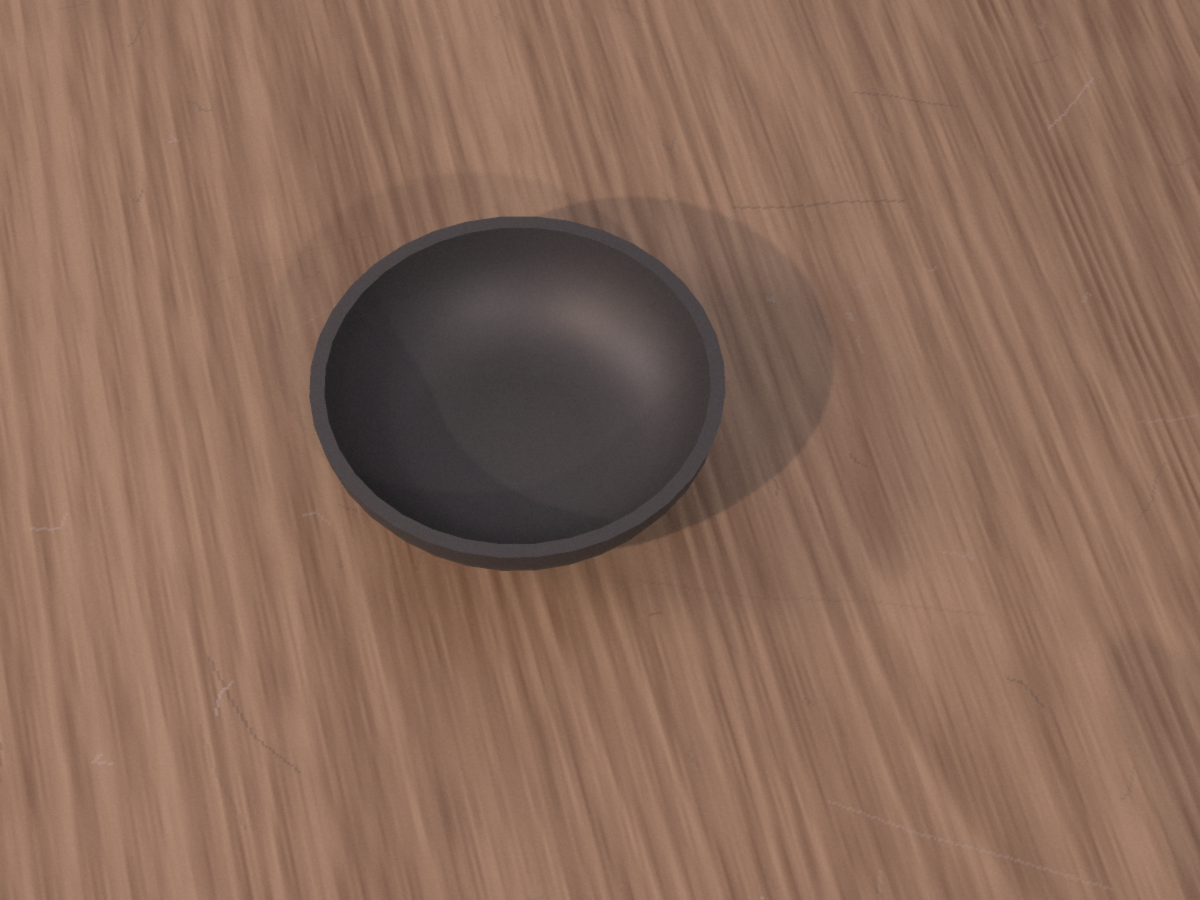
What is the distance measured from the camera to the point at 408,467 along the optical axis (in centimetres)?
57.8

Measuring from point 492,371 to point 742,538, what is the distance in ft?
0.210

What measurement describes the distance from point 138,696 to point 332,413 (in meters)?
0.068

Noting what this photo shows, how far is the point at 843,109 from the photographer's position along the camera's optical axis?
0.638 m

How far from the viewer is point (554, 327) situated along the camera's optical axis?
1.955ft

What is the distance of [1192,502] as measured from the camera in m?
0.580

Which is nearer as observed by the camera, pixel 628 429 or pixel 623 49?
pixel 628 429

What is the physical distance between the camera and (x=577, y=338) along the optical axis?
23.42 inches

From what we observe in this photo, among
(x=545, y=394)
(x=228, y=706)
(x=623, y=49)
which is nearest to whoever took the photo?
(x=228, y=706)

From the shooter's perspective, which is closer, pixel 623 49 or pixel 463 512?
pixel 463 512

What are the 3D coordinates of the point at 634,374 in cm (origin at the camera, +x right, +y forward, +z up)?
(0.7, 58.9, 1.6)

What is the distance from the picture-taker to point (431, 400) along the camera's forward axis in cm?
58.8

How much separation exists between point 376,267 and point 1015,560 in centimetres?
14.2

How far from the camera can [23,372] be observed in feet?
1.957

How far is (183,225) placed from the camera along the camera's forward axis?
2.029 feet

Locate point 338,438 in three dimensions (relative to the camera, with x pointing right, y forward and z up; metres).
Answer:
(-0.052, 0.565, 0.002)

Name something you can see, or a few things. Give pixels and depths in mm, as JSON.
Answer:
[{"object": "bowl", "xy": [517, 392], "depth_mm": 590}]

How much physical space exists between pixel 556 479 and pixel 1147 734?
0.419ft
